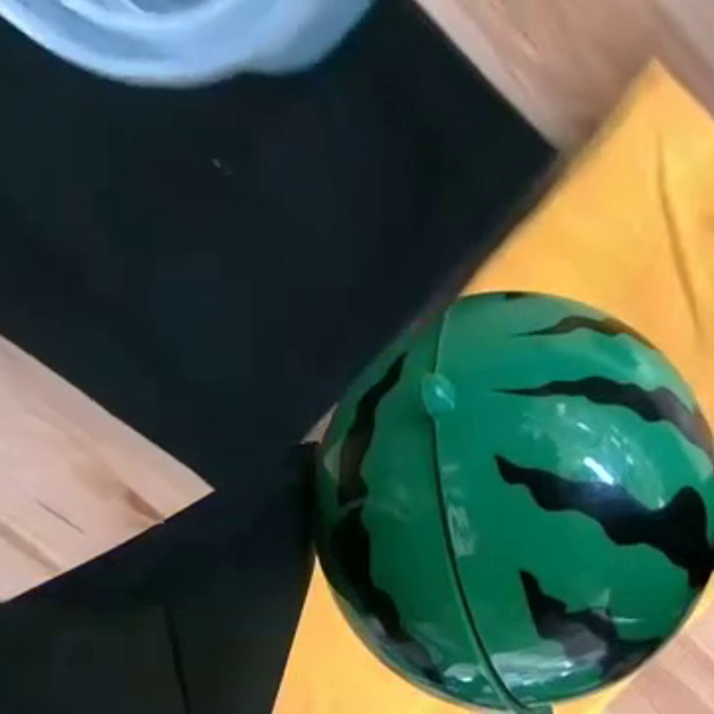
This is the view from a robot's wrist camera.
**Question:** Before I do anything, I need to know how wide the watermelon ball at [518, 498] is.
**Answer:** 2.2 inches

